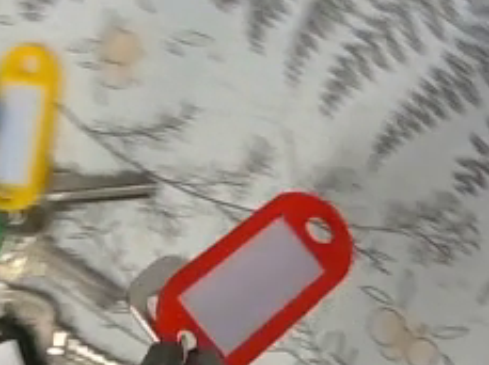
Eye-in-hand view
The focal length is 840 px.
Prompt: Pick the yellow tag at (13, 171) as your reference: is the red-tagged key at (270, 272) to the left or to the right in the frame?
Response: right

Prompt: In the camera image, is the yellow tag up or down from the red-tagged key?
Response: up

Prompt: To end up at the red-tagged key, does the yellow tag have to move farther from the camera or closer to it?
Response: closer

